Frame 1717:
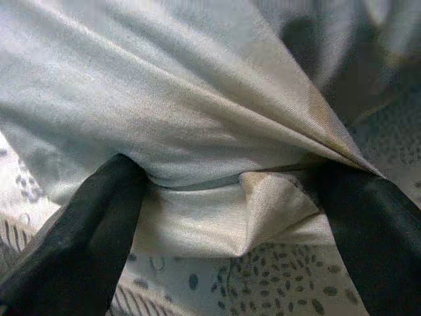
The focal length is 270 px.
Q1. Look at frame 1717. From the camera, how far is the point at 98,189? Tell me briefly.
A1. 6.6 cm.

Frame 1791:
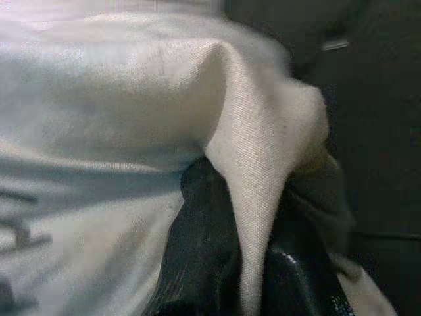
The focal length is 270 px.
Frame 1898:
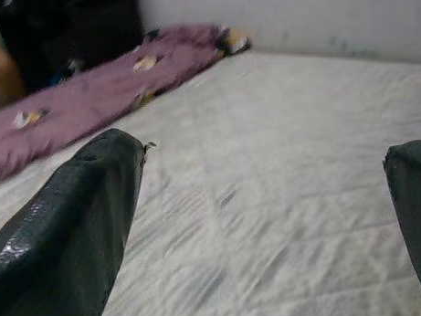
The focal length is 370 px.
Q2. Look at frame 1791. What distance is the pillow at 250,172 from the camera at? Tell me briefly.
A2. That's 5.8 cm.

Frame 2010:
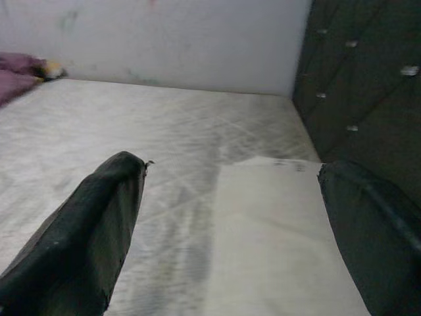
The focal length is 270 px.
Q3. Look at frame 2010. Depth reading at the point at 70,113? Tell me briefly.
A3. About 105.6 cm from the camera.

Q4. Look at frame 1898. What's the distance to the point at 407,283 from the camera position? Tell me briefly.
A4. Looks like 47.2 cm.

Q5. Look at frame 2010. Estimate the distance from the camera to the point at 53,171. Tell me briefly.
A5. About 75.1 cm from the camera.

